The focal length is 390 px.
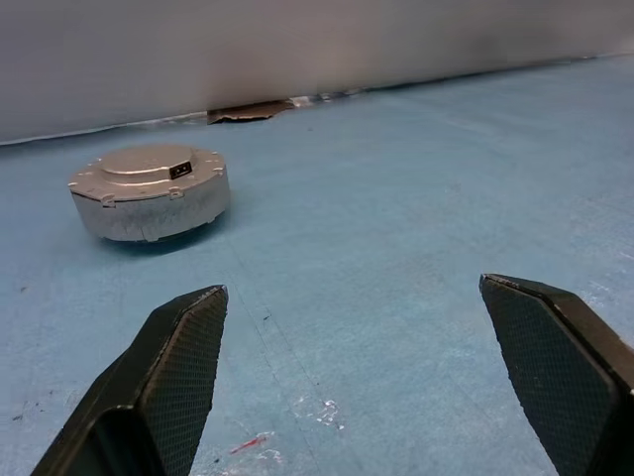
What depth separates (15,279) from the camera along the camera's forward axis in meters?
0.24

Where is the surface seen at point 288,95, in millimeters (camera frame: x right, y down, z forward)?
(-44, -218, 580)

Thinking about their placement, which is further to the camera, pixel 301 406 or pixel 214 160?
pixel 214 160

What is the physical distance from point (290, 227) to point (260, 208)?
37mm

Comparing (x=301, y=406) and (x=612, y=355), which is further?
(x=301, y=406)

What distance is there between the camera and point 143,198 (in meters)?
0.23

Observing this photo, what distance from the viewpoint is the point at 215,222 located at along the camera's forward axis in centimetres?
27.6

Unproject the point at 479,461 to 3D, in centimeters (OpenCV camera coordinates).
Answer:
(5.8, 7.8, 13.8)

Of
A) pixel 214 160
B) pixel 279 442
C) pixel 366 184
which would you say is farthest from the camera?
pixel 366 184

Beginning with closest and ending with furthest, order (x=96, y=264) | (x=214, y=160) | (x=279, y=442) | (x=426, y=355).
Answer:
(x=279, y=442), (x=426, y=355), (x=96, y=264), (x=214, y=160)

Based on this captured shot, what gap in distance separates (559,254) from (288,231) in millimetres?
175

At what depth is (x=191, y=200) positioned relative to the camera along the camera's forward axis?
246 millimetres

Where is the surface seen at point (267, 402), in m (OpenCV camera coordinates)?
(-0.021, 0.067, 0.163)

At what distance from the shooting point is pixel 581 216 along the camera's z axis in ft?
0.92

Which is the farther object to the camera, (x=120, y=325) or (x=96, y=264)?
(x=96, y=264)

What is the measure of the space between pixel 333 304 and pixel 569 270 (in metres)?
0.14

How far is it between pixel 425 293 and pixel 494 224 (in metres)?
0.10

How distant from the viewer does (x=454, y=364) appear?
0.574 feet

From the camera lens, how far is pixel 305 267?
23.7cm

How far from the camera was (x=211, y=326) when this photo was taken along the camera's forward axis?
93 mm

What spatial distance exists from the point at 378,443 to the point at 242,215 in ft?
0.61

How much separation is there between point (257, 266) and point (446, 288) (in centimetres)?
11.1

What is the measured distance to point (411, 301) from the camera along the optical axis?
0.21m
